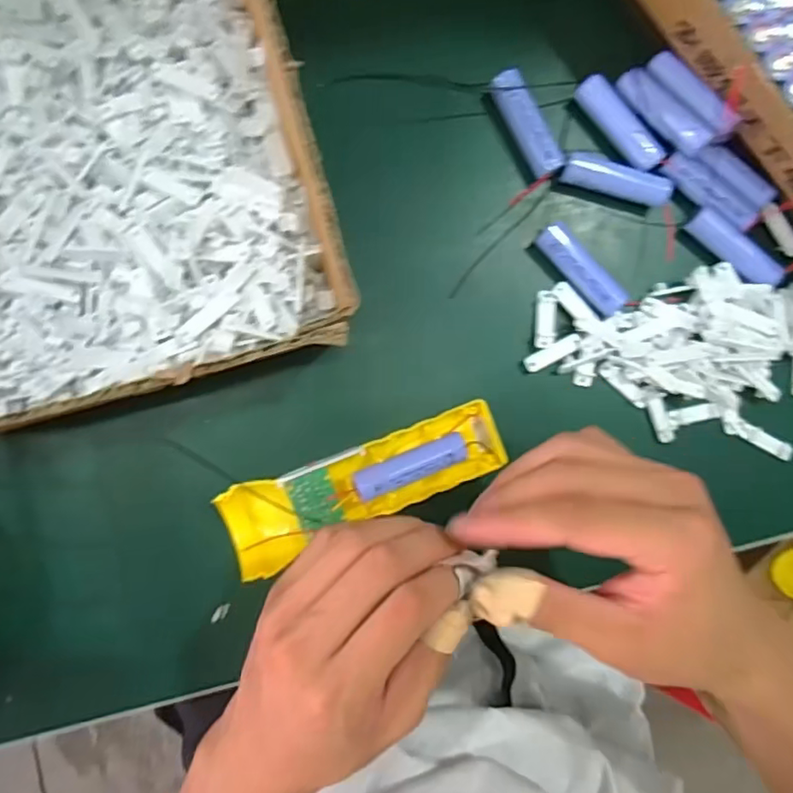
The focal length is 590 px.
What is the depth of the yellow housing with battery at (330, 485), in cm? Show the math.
Edges: (231, 538), (502, 440)
Physical size ≈ 16.6 cm
Size in the image = √((502 − 231)² + (538 − 440)²) = 288 px
Distance from the camera = focal length × physical size ÷ size in the image = 590 × 16.6 ÷ 288 = 34.0 cm
